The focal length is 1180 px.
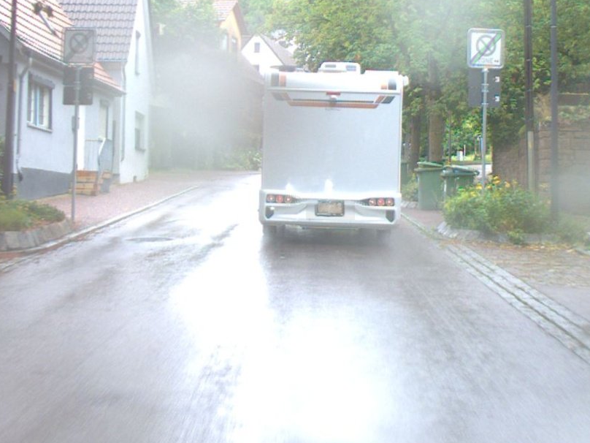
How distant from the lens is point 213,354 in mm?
8888

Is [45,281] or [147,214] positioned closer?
[45,281]

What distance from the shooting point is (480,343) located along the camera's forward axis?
9.35m

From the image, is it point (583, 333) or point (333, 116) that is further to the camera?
point (333, 116)

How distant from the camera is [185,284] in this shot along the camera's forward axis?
12824mm

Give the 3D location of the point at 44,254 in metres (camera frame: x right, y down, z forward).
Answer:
(-3.45, 0.43, 16.48)

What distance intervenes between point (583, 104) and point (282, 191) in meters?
17.9

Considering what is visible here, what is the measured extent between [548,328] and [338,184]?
831 cm

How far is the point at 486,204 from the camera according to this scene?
19889 mm

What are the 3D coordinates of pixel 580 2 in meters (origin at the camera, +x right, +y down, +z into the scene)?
(7.15, -5.20, 28.99)

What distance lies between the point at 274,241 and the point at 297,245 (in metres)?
0.45

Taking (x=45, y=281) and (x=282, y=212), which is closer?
(x=45, y=281)

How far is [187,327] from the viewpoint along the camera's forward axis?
32.4 ft

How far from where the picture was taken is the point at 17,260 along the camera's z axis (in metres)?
15.5

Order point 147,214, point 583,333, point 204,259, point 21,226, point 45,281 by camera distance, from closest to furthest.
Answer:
1. point 583,333
2. point 45,281
3. point 204,259
4. point 21,226
5. point 147,214

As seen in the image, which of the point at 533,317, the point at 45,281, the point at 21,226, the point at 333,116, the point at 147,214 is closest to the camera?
the point at 533,317

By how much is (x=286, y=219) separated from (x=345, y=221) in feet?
2.93

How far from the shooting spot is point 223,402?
7148 millimetres

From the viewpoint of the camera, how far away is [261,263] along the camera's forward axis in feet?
50.2

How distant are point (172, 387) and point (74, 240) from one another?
1151cm

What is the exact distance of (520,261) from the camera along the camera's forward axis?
54.0ft

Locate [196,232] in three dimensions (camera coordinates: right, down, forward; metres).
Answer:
(-1.70, 0.16, 20.37)

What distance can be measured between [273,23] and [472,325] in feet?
68.1
